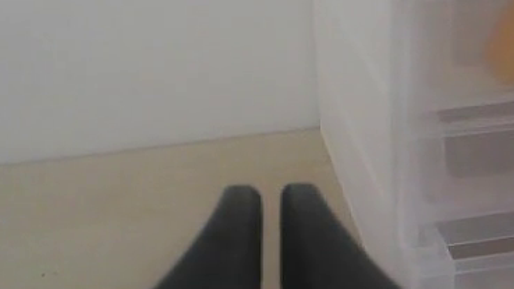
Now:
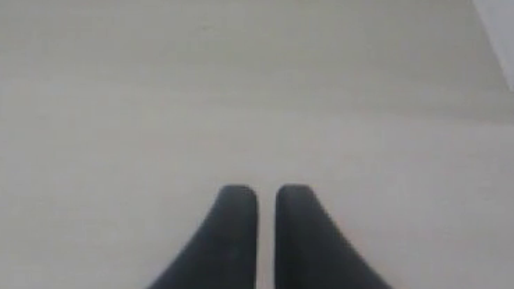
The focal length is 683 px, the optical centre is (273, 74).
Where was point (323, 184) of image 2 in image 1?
out of view
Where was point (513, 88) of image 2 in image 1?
out of view
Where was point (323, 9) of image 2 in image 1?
[183, 225]
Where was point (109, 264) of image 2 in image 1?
out of view
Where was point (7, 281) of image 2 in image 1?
out of view
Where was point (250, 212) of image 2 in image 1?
on the gripper
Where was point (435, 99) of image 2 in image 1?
out of view
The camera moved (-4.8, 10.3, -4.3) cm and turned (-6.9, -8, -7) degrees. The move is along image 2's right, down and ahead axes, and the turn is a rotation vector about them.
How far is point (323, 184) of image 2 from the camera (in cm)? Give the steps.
Match in image 1: out of view, so can't triangulate
Depth by eye ≈ 40.1 cm
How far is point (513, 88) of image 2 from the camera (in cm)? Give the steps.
Match in image 1: out of view, so can't triangulate
Depth by eye ≈ 47.5 cm
